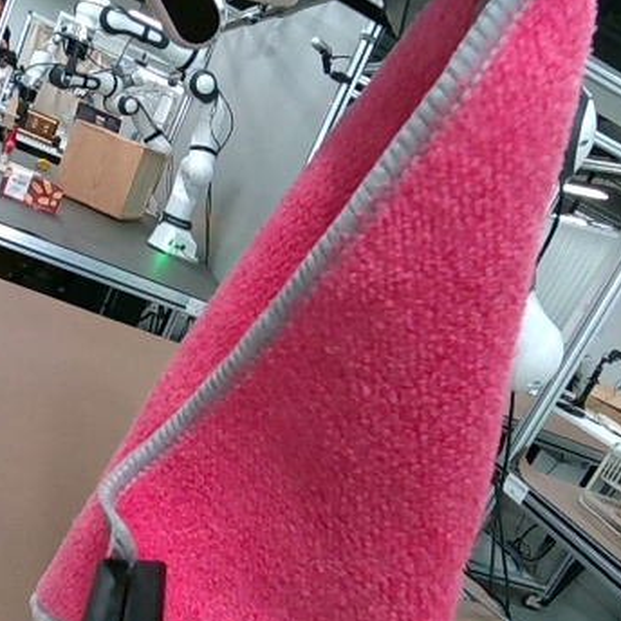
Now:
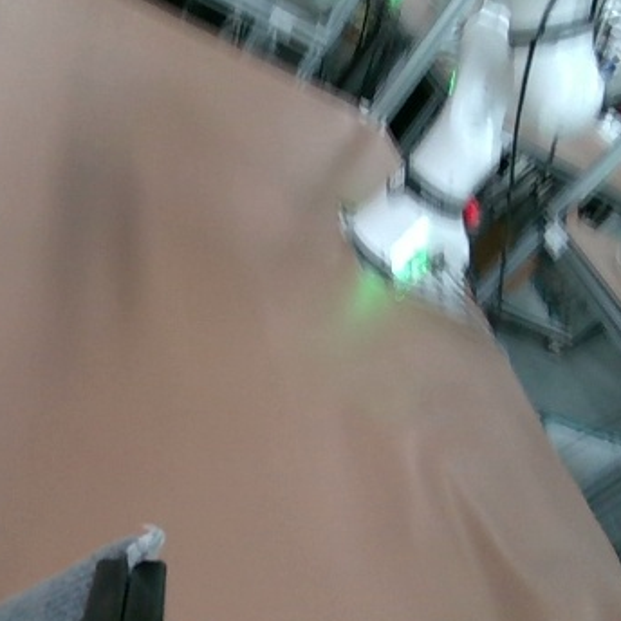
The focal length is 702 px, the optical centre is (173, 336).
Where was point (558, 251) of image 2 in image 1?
[522, 502]
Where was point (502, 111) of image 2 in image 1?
hidden
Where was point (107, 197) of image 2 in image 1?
[33, 516]
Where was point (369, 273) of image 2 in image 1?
hidden
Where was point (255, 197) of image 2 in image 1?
hidden
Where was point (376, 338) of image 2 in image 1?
out of view
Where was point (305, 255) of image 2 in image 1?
hidden
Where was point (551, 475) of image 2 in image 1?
out of view
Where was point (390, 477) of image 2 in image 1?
out of view
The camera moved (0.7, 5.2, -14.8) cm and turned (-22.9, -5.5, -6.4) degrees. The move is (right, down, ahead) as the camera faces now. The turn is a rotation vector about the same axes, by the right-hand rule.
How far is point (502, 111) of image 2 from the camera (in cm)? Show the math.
Match in image 1: hidden, so can't triangulate
Estimated depth ≈ 98.5 cm
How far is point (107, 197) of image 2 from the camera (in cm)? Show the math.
Match in image 1: (33, 516)
Lens distortion: small
Corrected for the turn = (33, 516) rotated by (22.9, 5.5, 6.4) degrees = (101, 218)
Parallax in y = 218 − 197 = 21 px
Pixels from centre = 218 − 336 = -118 px
Depth = (focal length × move down − pixels from centre × move ahead) / parallax = (702 × 5.2 − (-118) × (-14.8)) / 21 = (3650.4 − 1746.4) / 21 = 1904 / 21 = 90.7 cm
